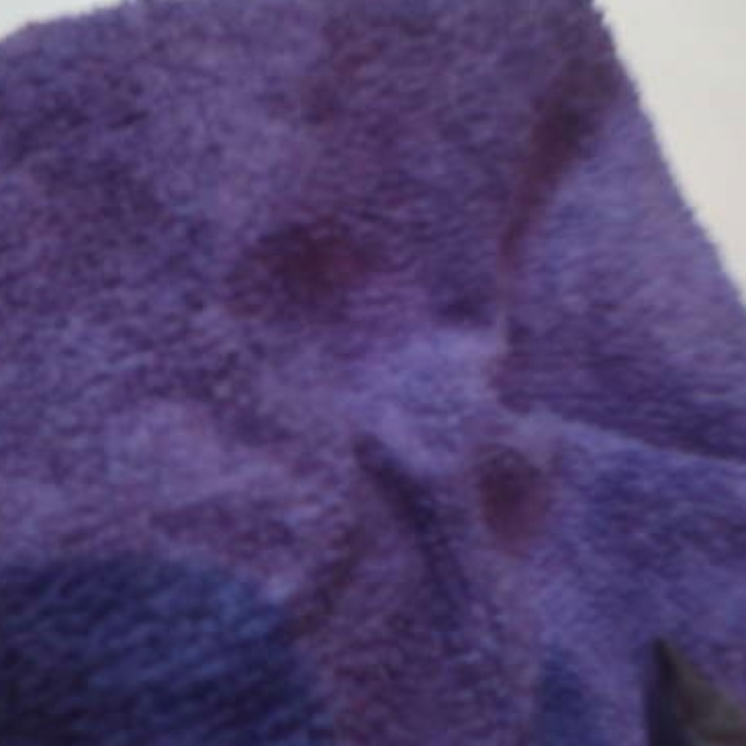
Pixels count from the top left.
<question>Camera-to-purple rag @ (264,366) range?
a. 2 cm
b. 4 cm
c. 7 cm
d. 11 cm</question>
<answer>d</answer>
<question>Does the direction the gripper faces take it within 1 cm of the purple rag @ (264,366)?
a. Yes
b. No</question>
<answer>b</answer>
